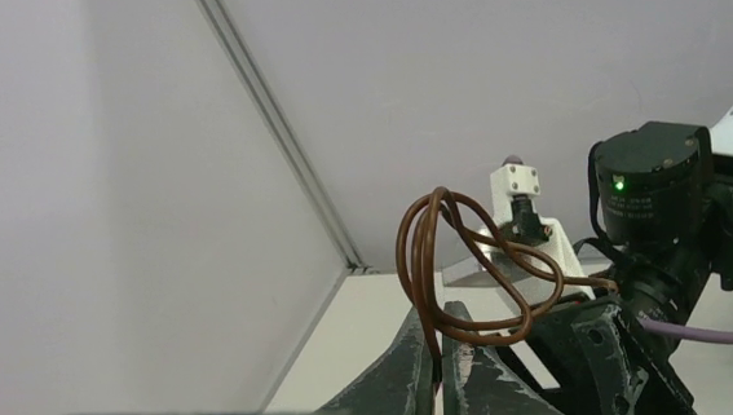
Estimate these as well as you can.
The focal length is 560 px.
Prompt: From this vantage point, how far off is the spot at (x=8, y=32)? Measure in mm. Number only.
Response: 710

Prompt: Guess how far the spot at (x=0, y=141) is from the lens. Measure in mm. Number only.
Response: 692

Prompt: The spot at (x=326, y=277) is it farther from camera than the spot at (x=531, y=211)? True or false?
Response: True

Prompt: the depth at the spot at (x=458, y=273)? Measure in mm. Number only.
Response: 285

Prompt: What is the depth value of the spot at (x=388, y=360)? Measure in mm. Number only.
Response: 96

Prompt: How far does the camera sit from the spot at (x=314, y=168)? Measure in mm. Number only.
Response: 1097

Prompt: In three-dimensional space, how far apart are the spot at (x=0, y=141) and the spot at (x=388, y=360)? Measure in mm. Number only.
Response: 728

